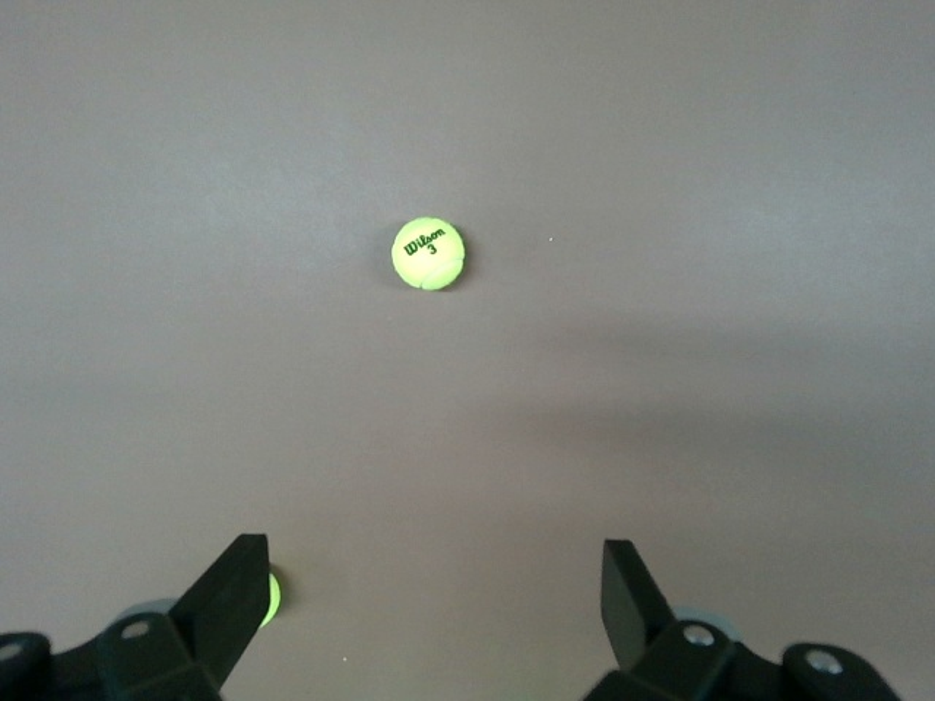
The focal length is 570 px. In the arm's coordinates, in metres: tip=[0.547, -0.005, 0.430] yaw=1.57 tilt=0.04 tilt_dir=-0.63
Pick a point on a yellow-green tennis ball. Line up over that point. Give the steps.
Yellow-green tennis ball: at (428, 253)
Spot straight below the gripper: (473, 365)
Gap right in the image ≈ -0.037 m
Gap up in the image ≈ 0.113 m
Image right, in the arm's axes = (cos(yaw), sin(yaw)) = (cos(1.57), sin(1.57)) = (0.001, 1.000)
Image up, in the arm's axes = (-sin(yaw), cos(yaw)) = (-1.000, 0.001)
Move = gap right · image right + gap up · image up = -0.037 · (0.001, 1.000) + 0.113 · (-1.000, 0.001) = (-0.113, -0.037) m
Goal = tip + move = (0.547, -0.005) + (-0.113, -0.037) = (0.434, -0.042) m
Length of the move = √((-0.113)² + (-0.037)²) = 0.119 m
Lined up before moving (within 0.02 m)? 0.119 ≥ 0.02, so no
